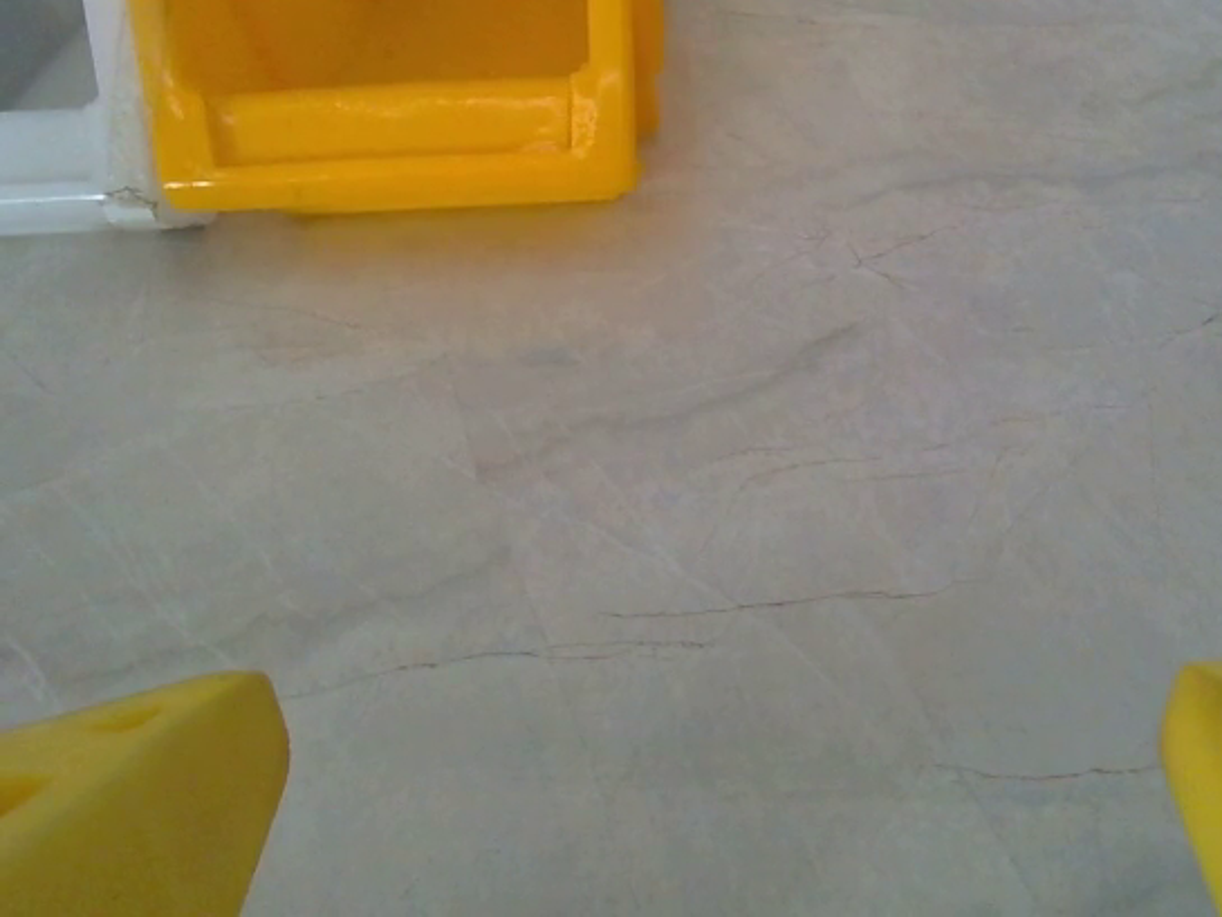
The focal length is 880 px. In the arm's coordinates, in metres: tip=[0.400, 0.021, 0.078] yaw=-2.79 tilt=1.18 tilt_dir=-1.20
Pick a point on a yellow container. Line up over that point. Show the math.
Yellow container: pixel (382, 25)
Going straight down, the gripper lands at: (745, 864)
Error right in the image ≈ -0.119 m
Error up in the image ≈ 0.267 m
Image right, in the arm's axes = (cos(yaw), sin(yaw)) = (cos(-2.79), sin(-2.79)) = (-0.939, -0.344)
Image up, in the arm's axes = (-sin(yaw), cos(yaw)) = (0.344, -0.939)
Move = error right · image right + error up · image up = -0.119 · (-0.939, -0.344) + 0.267 · (0.344, -0.939) = (0.204, -0.210) m
Goal = tip + move = (0.400, 0.021) + (0.204, -0.210) = (0.604, -0.189) m
Distance to move = √(0.204² + (-0.210)²) = 0.293 m
Lined up before moving (within 0.02 m)? 0.293 ≥ 0.02, so no
